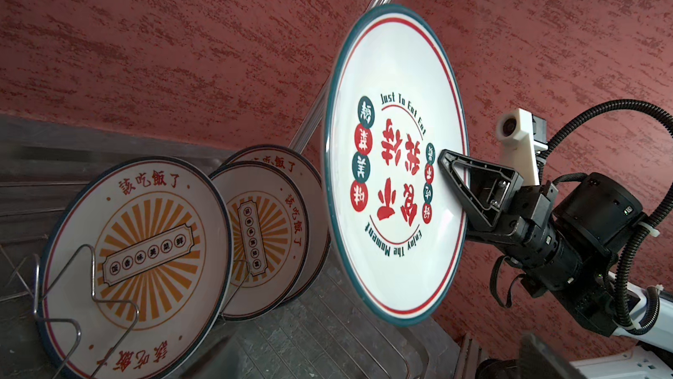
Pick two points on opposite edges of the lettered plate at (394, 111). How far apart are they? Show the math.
Real span ~ 18.5 cm
Edge pixels: (392, 322), (399, 5)
Span in pixels = sqrt((399 - 392)**2 + (322 - 5)**2) = 317 px
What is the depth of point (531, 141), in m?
0.301
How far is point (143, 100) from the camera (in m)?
0.533
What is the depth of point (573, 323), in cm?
64.8
